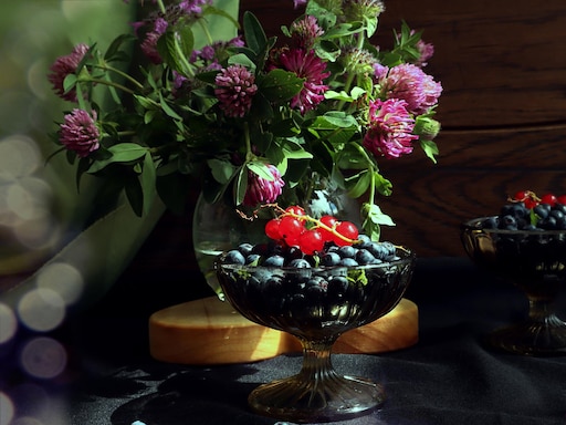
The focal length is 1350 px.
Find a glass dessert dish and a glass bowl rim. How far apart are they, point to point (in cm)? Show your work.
Glass dessert dish: at (315, 328), depth ≈ 73.1 cm
Glass bowl rim: at (315, 269), depth ≈ 71.2 cm
Difference across the image ≈ 3.2 cm
Depth difference = 73.1 − 71.2 = 1.9 cm
Straight-line distance = √(difference across the image² + depth difference²) = √(3.2² + 1.9²) = 3.7 cm
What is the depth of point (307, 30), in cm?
77.5
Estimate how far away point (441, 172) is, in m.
1.046
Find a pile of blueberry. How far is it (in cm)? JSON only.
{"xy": [316, 259], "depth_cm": 72.5}
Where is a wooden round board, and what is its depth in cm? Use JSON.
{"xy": [258, 341], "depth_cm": 86.5}
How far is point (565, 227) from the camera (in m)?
0.857
